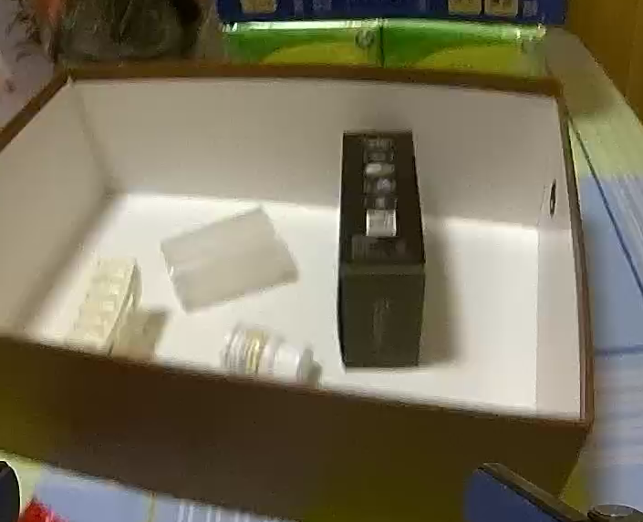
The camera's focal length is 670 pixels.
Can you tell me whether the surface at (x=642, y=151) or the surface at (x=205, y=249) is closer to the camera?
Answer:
the surface at (x=205, y=249)
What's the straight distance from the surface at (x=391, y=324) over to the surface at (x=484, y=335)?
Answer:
2.9 inches
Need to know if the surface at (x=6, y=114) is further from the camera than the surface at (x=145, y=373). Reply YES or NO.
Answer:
YES
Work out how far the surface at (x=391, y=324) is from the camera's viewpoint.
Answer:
14.1 inches
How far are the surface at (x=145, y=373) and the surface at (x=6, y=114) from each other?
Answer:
17.1 inches
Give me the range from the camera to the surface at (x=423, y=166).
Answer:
17.6 inches
